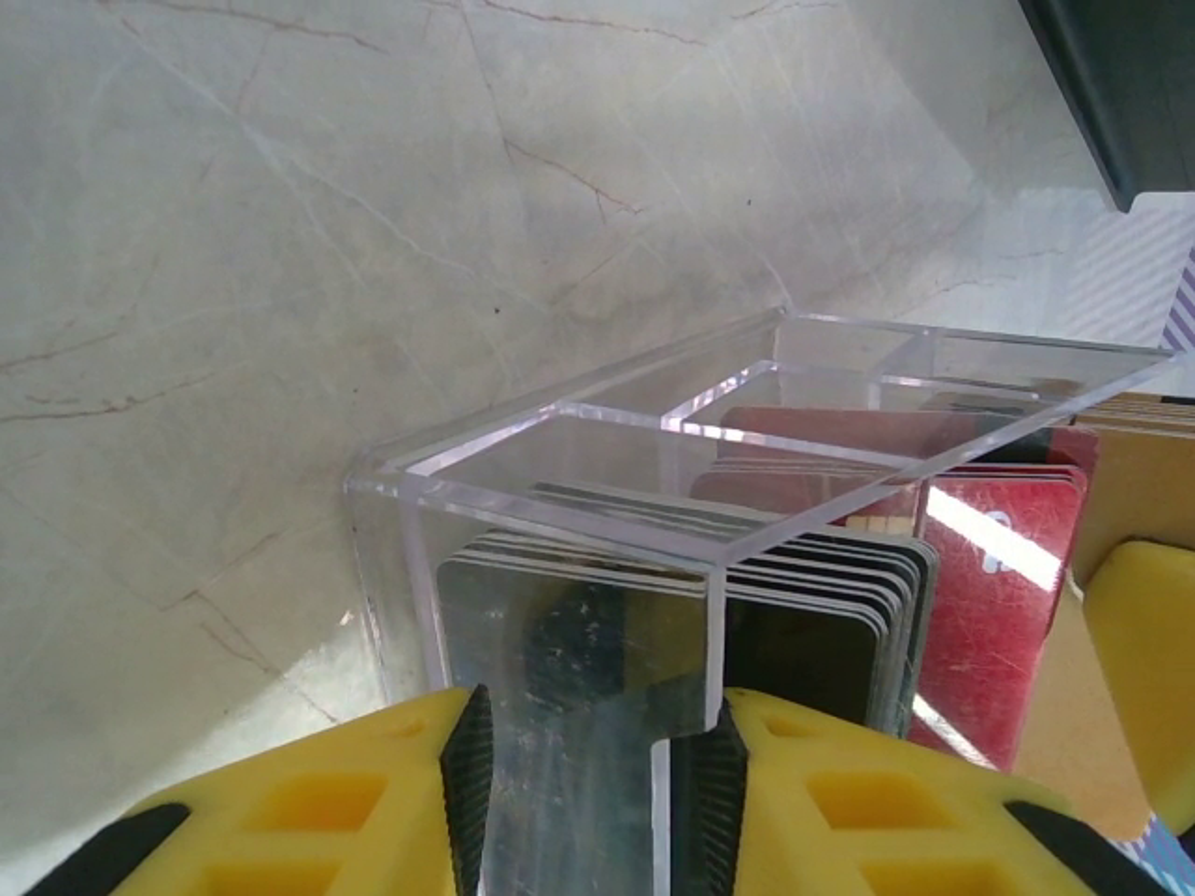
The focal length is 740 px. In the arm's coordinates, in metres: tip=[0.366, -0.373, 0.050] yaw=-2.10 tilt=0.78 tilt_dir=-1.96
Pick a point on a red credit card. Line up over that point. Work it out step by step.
Red credit card: at (1001, 531)
Where the gripper would land: (593, 727)
Offset right in the picture ≈ 0.053 m
Offset up in the picture ≈ 0.018 m
Picture right, in the arm's axes = (cos(yaw), sin(yaw)) = (cos(-2.10), sin(-2.10)) = (-0.505, -0.863)
Picture up, in the arm's axes = (-sin(yaw), cos(yaw)) = (0.863, -0.505)
Move = offset right × picture right + offset up × picture up = 0.053 × (-0.505, -0.863) + 0.018 × (0.863, -0.505) = (-0.011, -0.055) m
New position = tip + move = (0.366, -0.373) + (-0.011, -0.055) = (0.355, -0.428) m
Length of the move = √((-0.011)² + (-0.055)²) = 0.056 m
Already lined up (within 0.02 m)? 0.056 ≥ 0.02, so no
